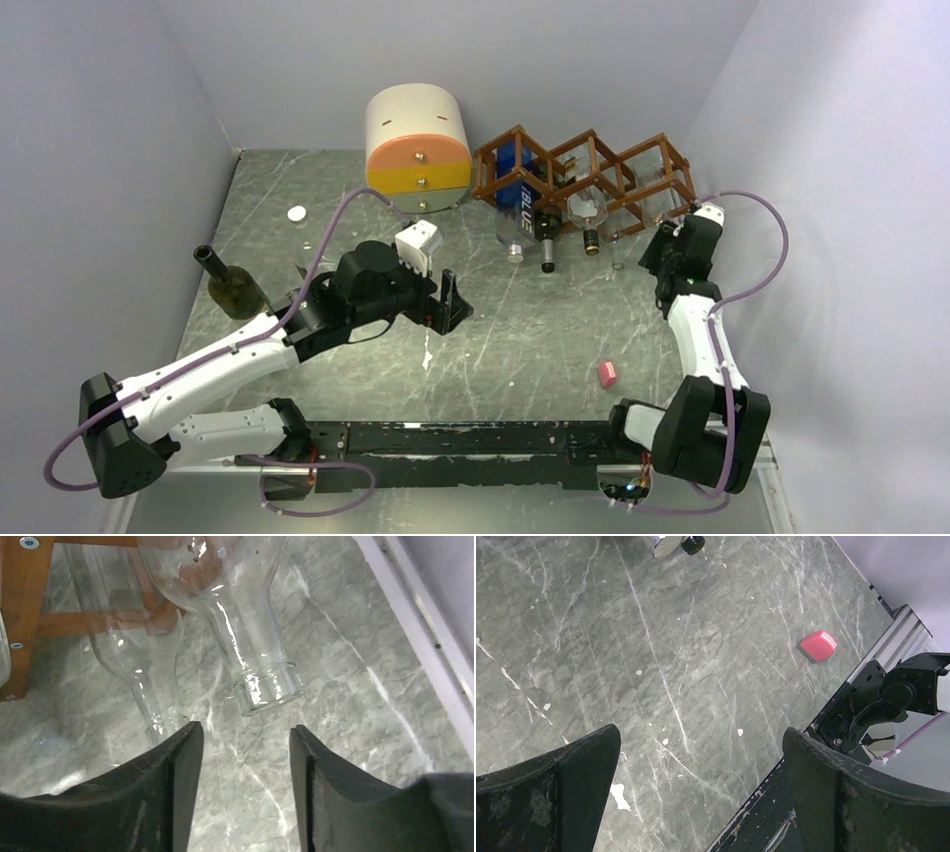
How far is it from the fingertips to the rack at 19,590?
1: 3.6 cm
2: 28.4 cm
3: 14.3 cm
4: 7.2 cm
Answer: 3
